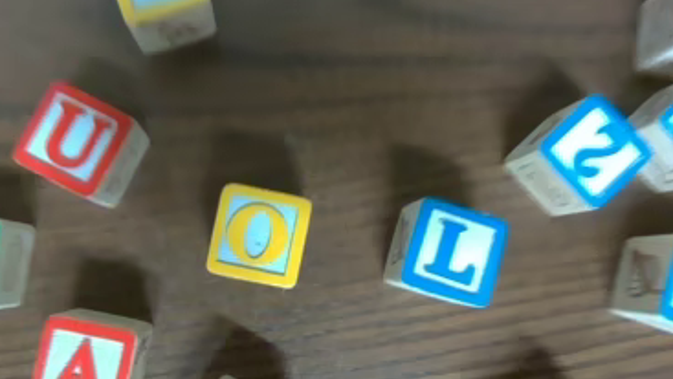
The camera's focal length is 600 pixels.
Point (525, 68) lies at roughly 10 inches from the camera.
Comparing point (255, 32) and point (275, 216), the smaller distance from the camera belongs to point (275, 216).
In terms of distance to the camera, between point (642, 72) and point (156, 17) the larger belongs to point (642, 72).
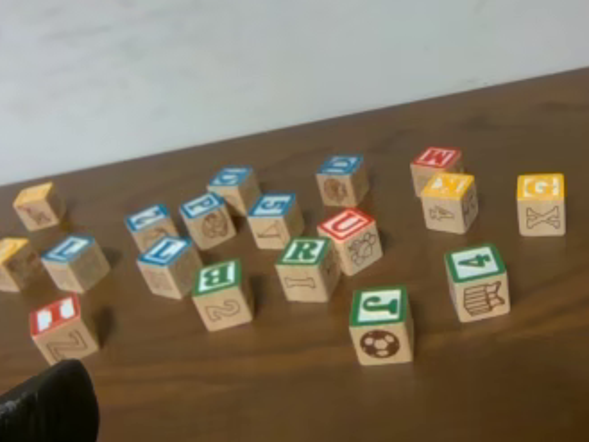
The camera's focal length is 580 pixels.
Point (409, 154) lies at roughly 20 inches from the camera.
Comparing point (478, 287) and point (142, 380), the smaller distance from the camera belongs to point (478, 287).
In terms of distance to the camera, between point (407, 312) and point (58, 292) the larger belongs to point (58, 292).
